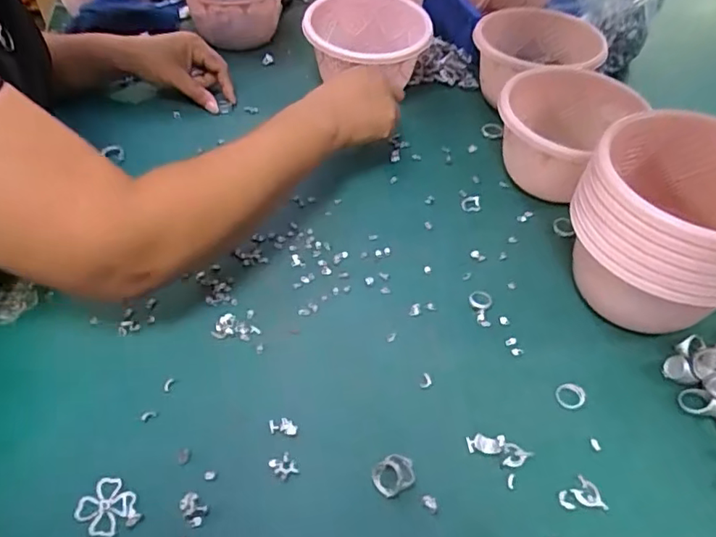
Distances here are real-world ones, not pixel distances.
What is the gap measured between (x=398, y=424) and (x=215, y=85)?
18.39 inches

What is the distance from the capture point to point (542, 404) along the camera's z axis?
1.421 ft

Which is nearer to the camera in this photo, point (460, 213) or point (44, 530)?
point (44, 530)

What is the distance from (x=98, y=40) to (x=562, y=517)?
25.38 inches

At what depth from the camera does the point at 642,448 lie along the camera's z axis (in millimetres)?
412

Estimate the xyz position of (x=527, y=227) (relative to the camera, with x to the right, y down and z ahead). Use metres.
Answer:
(0.170, -0.042, 0.563)

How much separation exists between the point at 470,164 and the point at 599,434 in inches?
12.49

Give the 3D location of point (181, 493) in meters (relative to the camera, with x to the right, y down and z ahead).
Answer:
(-0.118, 0.151, 0.380)

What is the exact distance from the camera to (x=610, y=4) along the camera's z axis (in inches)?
29.23

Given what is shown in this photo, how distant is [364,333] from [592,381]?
18.5 centimetres

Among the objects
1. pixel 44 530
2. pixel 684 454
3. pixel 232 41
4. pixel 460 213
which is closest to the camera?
pixel 44 530

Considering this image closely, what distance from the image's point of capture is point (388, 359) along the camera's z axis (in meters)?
0.457

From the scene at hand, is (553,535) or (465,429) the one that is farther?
(465,429)

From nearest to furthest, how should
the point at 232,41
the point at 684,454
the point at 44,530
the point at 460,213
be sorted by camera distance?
1. the point at 44,530
2. the point at 684,454
3. the point at 460,213
4. the point at 232,41

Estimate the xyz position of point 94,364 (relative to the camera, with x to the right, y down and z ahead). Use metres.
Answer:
(-0.207, 0.075, 0.442)

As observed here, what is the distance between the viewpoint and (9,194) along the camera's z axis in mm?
312

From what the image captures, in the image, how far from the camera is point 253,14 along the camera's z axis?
691 mm

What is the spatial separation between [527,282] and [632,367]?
11.0 centimetres

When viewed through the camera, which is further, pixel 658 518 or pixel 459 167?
pixel 459 167

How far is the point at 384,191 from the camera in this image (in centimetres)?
59.3

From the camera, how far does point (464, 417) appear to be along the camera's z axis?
0.425 metres

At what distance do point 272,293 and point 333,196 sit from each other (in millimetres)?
141

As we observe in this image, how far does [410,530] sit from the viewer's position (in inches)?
14.52
